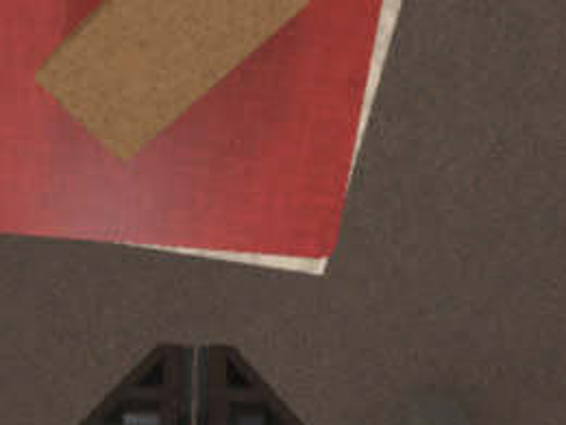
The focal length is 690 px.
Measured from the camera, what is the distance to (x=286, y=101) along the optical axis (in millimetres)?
449

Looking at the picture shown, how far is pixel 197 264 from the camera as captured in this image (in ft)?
4.824

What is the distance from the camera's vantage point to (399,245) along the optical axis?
1.494 metres

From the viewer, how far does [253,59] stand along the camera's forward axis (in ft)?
1.423

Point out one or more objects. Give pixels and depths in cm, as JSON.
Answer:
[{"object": "box", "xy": [181, 20], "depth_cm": 33.9}]

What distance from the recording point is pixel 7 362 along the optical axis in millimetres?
1546
